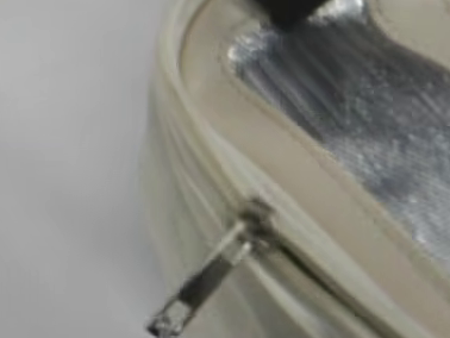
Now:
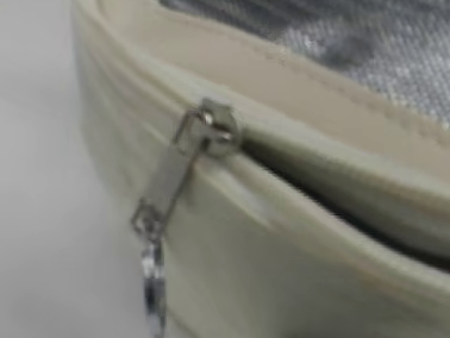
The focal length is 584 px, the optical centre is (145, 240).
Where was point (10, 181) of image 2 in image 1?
[61, 125]
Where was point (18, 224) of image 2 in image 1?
[56, 170]
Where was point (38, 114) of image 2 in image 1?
[107, 68]
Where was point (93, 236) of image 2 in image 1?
[120, 205]
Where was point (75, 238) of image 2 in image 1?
[103, 202]
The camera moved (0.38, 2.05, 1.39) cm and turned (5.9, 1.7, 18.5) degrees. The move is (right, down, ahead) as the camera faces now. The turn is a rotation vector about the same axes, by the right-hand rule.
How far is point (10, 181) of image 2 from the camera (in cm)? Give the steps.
Same point in image 1: (61, 125)
Lens distortion: small
With the camera's turn undone = (61, 125) rotated by (-5.9, -1.7, -18.5) degrees = (22, 220)
Shift in y = 220 - 181 = 39 px
Pixels from centre = 220 - 240 = -20 px
Depth = (focal length × move down - pixels from centre × move ahead) / shift = (584 × 2.05 - (-20) × 1.39) / 39 = (1197.2 - (-27.8)) / 39 = 1225 / 39 = 31.4 cm
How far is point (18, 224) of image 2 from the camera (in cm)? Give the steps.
Same point in image 1: (56, 170)
Lens distortion: small
With the camera's turn undone = (56, 170) rotated by (-5.9, -1.7, -18.5) degrees = (31, 264)
Shift in y = 264 - 224 = 40 px
Pixels from centre = 264 - 240 = 24 px
Depth = (focal length × move down - pixels from centre × move ahead) / shift = (584 × 2.05 - 24 × 1.39) / 40 = (1197.2 - 33.36) / 40 = 1163.84 / 40 = 29.1 cm
